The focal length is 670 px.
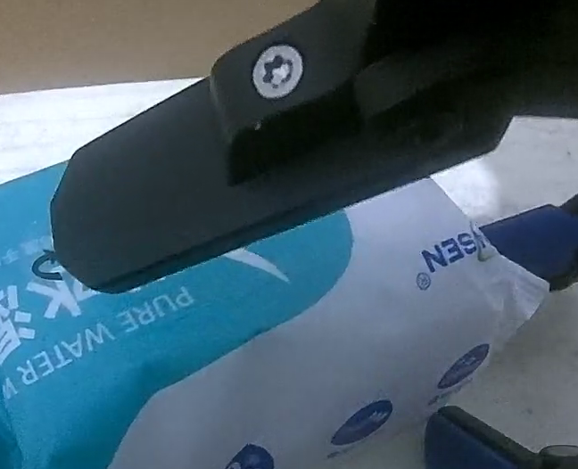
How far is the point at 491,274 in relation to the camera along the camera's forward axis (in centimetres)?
12.1

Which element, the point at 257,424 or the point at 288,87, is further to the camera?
the point at 257,424

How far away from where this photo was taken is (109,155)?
0.277ft

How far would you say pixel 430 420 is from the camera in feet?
0.418

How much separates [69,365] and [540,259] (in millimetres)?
100

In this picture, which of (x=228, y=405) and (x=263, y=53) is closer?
(x=263, y=53)

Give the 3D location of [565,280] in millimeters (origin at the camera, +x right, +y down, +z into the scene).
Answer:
(65, 10, 148)

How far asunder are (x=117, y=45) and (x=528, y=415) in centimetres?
15.5

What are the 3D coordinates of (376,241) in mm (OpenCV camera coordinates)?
(15, 1, 114)

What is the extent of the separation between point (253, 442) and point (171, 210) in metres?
0.047

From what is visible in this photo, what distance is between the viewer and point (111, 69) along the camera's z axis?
199 millimetres

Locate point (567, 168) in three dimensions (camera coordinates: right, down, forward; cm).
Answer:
(9.1, -2.2, 20.3)

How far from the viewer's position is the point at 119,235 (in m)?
0.085

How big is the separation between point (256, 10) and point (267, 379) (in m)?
0.124

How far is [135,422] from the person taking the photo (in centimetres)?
9.6

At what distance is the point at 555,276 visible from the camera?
14.5 cm

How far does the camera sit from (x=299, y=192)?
0.241ft

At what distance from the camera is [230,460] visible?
0.107 meters

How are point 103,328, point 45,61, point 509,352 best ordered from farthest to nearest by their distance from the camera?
point 45,61
point 509,352
point 103,328

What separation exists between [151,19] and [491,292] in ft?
0.414

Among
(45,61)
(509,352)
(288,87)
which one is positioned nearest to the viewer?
(288,87)

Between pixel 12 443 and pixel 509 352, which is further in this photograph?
pixel 509 352

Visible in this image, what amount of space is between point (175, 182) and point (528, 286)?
79 millimetres
